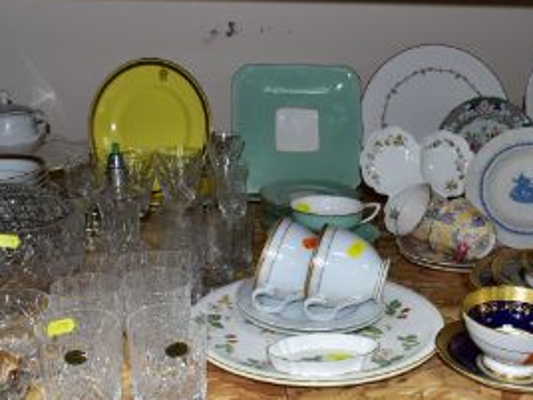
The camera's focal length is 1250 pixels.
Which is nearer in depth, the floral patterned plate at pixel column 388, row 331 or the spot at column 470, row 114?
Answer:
the floral patterned plate at pixel column 388, row 331
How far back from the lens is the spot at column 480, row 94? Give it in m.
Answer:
1.901 meters
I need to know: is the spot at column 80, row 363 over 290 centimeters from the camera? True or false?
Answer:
false
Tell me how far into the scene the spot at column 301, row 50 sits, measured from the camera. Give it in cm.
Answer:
191.7 centimeters
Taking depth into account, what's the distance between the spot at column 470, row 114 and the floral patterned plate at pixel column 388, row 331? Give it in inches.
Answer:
20.7 inches
